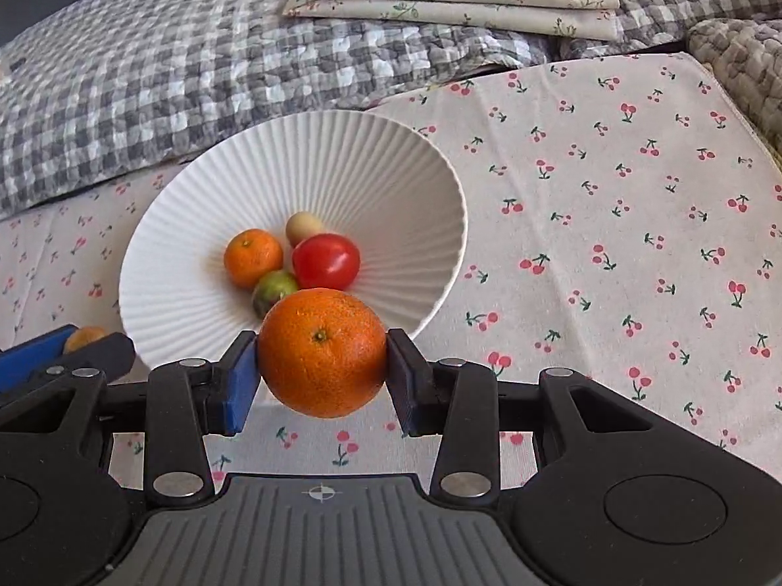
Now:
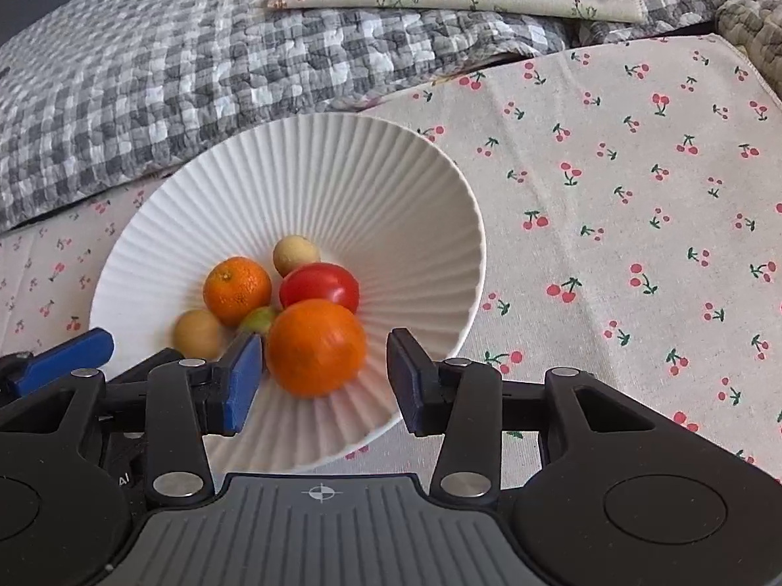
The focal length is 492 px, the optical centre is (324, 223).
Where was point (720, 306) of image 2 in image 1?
[672, 282]
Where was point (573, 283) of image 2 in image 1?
[542, 259]
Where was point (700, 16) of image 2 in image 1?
[672, 36]
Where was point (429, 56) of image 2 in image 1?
[425, 65]
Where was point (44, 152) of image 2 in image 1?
[67, 136]
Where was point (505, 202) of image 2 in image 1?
[486, 190]
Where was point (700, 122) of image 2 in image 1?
[663, 128]
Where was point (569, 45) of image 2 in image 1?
[551, 59]
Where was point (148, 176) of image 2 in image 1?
[168, 161]
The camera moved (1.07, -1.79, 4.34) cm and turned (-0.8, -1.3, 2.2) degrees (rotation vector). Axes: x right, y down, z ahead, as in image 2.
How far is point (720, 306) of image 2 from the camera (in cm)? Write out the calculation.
Same point in image 1: (672, 282)
Lens distortion: too large to triangulate
Estimated depth ≈ 17.9 cm
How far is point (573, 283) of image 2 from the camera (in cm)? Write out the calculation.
Same point in image 1: (542, 259)
Lens distortion: too large to triangulate
Estimated depth ≈ 22.0 cm
